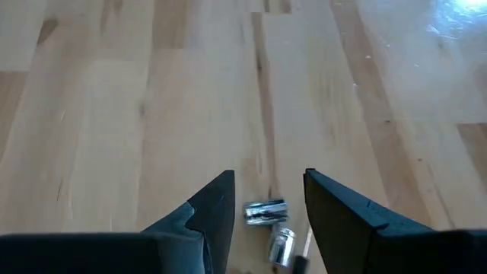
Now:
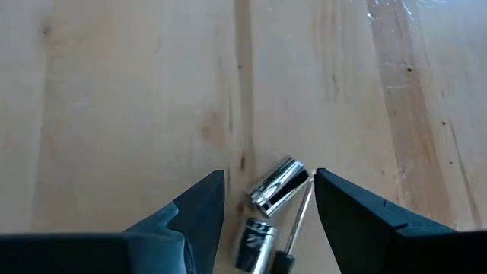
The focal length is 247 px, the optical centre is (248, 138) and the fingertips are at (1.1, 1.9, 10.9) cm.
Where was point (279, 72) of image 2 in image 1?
[293, 130]
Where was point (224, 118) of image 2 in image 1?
[255, 163]
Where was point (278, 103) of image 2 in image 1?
[293, 152]
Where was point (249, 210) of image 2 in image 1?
[276, 227]
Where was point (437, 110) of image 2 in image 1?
[412, 150]
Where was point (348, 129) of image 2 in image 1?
[345, 167]
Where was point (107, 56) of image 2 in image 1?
[180, 124]
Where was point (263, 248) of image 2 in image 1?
[287, 245]
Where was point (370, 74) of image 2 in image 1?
[359, 127]
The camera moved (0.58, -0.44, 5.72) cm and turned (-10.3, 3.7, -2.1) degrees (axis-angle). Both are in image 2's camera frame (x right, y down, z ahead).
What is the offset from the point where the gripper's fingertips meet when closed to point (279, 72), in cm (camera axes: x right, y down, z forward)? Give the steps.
Match in image 1: (293, 130)
Lens distortion: small, but the point shifts too little to triangulate reliably
Depth by eye ≈ 13.5 cm
Right of the camera = (x − centre x) × depth / focal length = (279 − 248) × 13.5 / 247 = 1.7 cm
Down from the camera = (y − centre y) × depth / focal length = (72 − 138) × 13.5 / 247 = -3.6 cm
Offset = (right, down, depth) − fingertips = (1.7, -3.6, 13.5) − (1.1, 1.9, 10.9) = (0.6, -5.5, 2.6) cm
Would the fingertips close on that exact spot? no
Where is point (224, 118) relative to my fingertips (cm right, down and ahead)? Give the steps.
Match in image 1: (255, 163)
Lens distortion: small
Without the rotation = (255, 163) rotated by (10.3, -3.7, 2.1) degrees = (239, 118)
Disparity in x = 239 − 224 = 15 px
Pixels from centre = 239 − 248 = -9 px
Depth = (focal length × move right − pixels from centre × move ahead) / disparity = (247 × 0.58 − (-9) × 5.72) / 15 = (143.26 − (-51.48)) / 15 = 194.74 / 15 = 13.0 cm
Right of the camera = (x − centre x) × depth / focal length = (224 − 248) × 13.0 / 247 = -1.3 cm
Down from the camera = (y − centre y) × depth / focal length = (118 − 138) × 13.0 / 247 = -1.1 cm
Offset = (right, down, depth) − fingertips = (-1.3, -1.1, 13.0) − (1.1, 1.9, 10.9) = (-2.4, -3.0, 2.1) cm
Would the fingertips close on that exact spot? no
